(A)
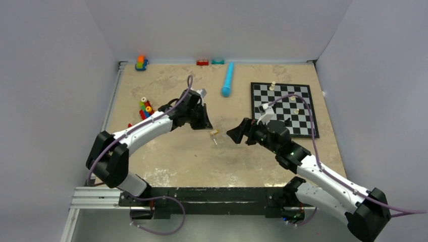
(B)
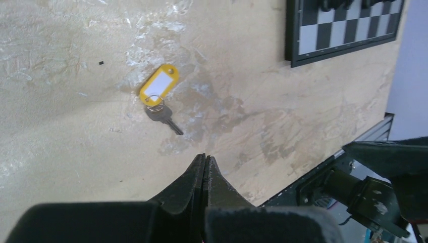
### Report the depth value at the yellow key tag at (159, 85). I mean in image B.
Maybe 8.6 inches.

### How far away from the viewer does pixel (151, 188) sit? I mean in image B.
Around 10.1 inches.

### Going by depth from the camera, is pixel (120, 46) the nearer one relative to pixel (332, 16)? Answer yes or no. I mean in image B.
Yes.

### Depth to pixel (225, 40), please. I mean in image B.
Looks like 9.9 inches.

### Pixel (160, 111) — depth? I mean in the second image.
That's 9.2 inches.

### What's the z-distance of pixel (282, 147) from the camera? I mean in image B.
I'd say 14.8 inches.

